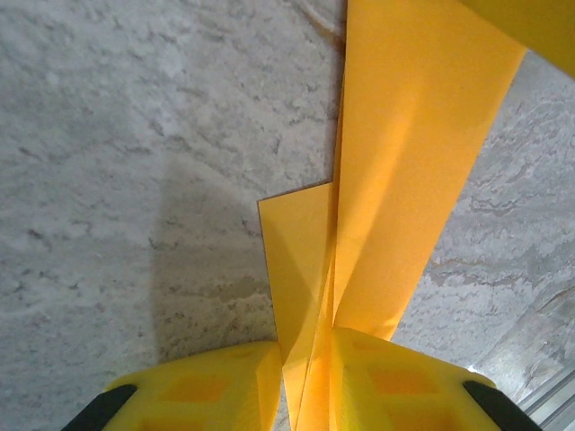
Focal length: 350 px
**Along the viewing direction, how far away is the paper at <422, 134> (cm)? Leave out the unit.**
9.0

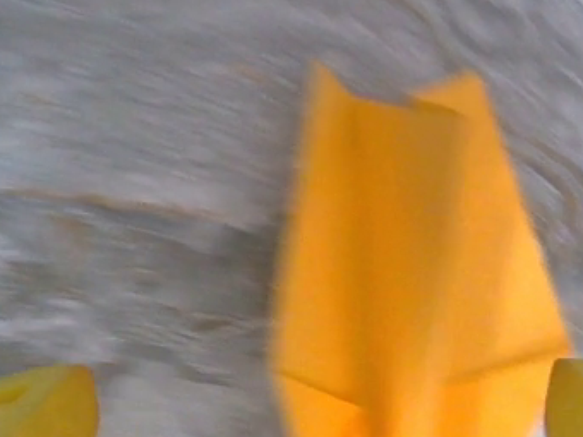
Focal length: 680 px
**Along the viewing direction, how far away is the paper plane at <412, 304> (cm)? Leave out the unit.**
22.1

